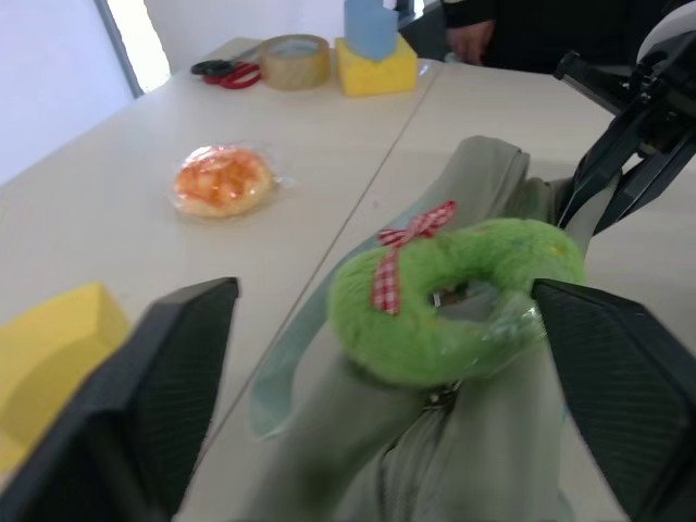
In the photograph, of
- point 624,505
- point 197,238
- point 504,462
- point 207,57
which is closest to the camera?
point 624,505

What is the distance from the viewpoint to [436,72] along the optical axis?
2.188 feet

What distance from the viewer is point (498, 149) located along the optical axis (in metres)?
0.207

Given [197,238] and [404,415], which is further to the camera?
[197,238]

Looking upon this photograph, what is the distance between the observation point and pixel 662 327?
0.071 metres

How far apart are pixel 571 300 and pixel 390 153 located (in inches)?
16.64

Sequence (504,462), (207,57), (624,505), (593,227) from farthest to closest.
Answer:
(207,57) > (593,227) > (504,462) > (624,505)

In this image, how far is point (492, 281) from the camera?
5.14 inches

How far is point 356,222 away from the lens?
0.405 m

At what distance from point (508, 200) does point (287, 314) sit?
7.49 inches

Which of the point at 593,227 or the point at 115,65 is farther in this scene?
the point at 115,65

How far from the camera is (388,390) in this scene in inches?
5.17

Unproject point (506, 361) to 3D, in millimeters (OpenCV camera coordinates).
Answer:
(45, 28, 123)

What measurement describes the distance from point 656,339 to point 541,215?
14.3 cm

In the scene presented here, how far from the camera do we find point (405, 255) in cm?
13.0

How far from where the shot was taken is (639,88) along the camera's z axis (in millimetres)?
206

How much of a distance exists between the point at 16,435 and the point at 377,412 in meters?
0.232

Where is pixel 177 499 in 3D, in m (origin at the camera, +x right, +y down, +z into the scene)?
(-0.028, 0.038, 0.069)

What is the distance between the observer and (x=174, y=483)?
0.222 ft

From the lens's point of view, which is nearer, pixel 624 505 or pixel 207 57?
pixel 624 505

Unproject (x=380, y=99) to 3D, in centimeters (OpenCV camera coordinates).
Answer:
(4.3, -22.6, 58.9)

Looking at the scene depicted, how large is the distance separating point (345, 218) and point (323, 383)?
28.1 cm

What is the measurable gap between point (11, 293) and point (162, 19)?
28.25 inches
